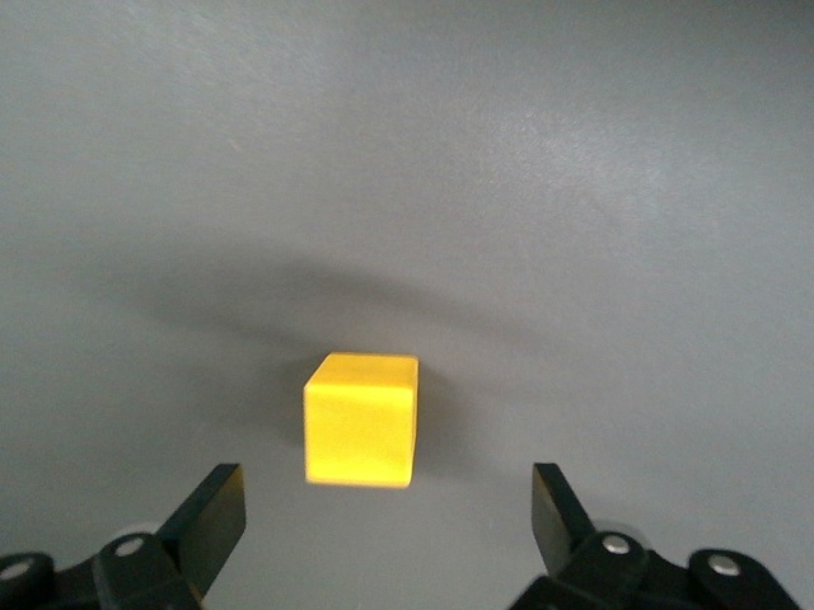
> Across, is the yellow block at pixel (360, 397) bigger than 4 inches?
No.
